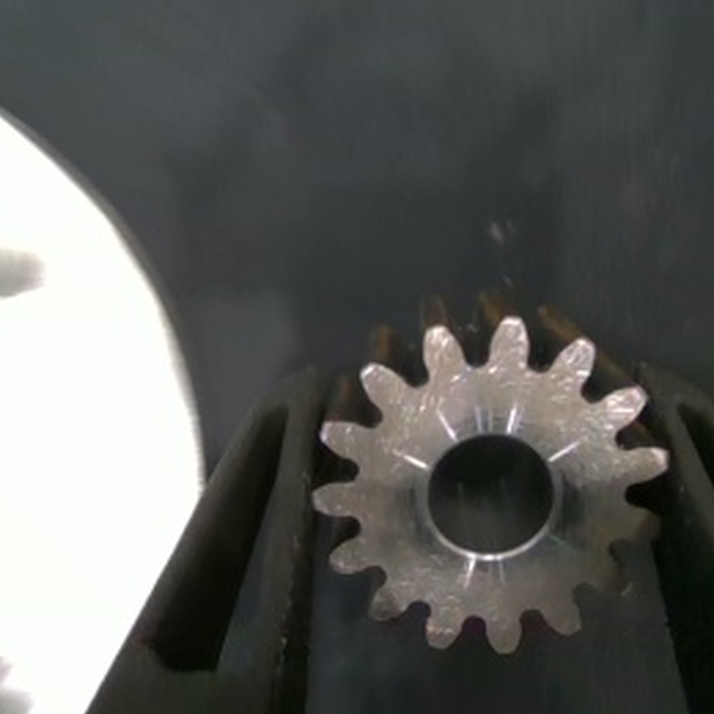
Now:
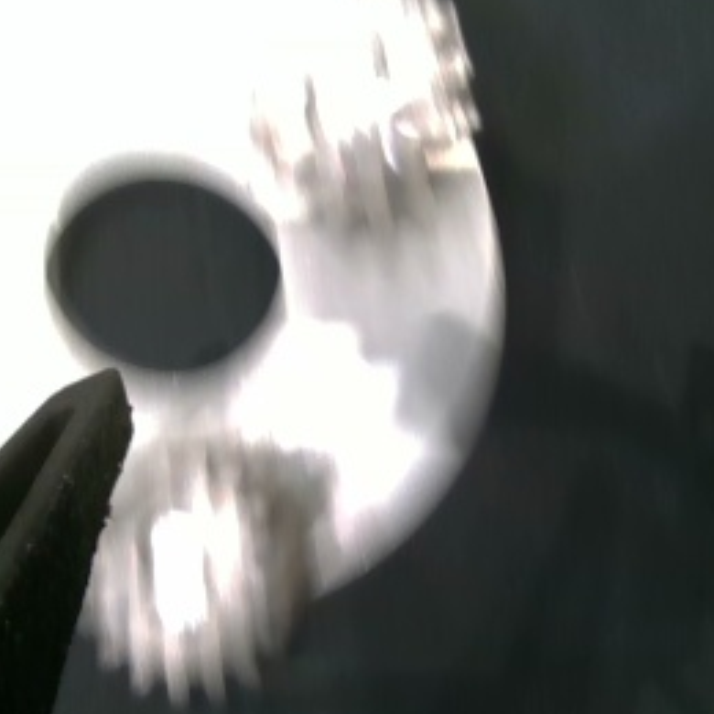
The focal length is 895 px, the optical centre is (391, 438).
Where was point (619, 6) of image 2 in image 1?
[290, 90]
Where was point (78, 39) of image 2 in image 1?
out of view
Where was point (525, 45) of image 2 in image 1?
[180, 146]
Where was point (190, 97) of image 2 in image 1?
out of view
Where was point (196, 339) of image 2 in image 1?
out of view
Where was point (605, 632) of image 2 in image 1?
out of view
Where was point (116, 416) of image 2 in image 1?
on the gripper
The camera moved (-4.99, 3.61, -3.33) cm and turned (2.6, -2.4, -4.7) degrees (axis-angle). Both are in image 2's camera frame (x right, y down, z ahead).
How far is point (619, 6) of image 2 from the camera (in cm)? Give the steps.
Same point in image 1: (290, 90)
Lens distortion: small
Corrected for the turn = (290, 90) rotated by (-2.6, 2.4, 4.7) degrees = (356, 132)
Shift in x = 356 − 619 = -263 px
Pixels from centre = 356 − 391 = -35 px
Depth = (focal length × move right − pixels from centre × move ahead) / shift = (895 × (-4.99) − (-35) × (-3.33)) / (-263) = (-4466.05 − 116.55) / (-263) = -4582.6 / (-263) = 17.4 cm
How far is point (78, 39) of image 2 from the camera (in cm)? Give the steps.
Same point in image 1: out of view, so can't triangulate
Depth by eye ≈ 17.3 cm
